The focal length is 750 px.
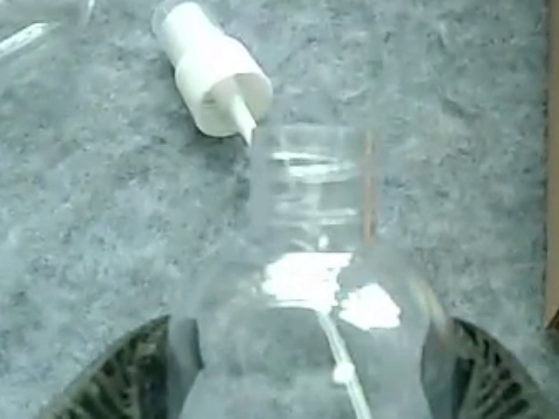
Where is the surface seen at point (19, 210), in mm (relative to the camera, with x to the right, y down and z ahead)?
(-69, 0, 205)

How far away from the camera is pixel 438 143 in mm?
206

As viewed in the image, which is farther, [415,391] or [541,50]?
[541,50]

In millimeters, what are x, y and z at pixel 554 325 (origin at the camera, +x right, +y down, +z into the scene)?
(64, 27, 172)

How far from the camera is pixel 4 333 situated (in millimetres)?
188

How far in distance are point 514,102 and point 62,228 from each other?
130 millimetres

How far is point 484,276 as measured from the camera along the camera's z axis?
186 mm

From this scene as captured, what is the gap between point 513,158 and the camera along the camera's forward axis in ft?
0.663

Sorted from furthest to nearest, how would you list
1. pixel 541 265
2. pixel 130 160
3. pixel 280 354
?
pixel 130 160 → pixel 541 265 → pixel 280 354

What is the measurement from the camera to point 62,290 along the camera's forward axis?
19.3 cm

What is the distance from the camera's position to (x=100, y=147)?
0.213m

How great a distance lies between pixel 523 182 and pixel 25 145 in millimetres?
138

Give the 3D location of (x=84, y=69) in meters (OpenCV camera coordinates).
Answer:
(-0.058, -0.042, 0.228)

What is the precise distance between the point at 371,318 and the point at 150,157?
11.6cm

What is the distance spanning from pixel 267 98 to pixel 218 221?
3.7cm

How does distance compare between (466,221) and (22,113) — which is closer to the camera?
(466,221)

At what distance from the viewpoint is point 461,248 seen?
0.190 m

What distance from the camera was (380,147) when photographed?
0.678ft

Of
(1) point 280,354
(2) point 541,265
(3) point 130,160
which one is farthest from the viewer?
(3) point 130,160

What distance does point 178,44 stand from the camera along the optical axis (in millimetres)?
210

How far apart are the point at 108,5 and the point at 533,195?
142 mm

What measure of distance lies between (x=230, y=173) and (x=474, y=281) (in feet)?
0.234

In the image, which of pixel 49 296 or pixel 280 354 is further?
pixel 49 296
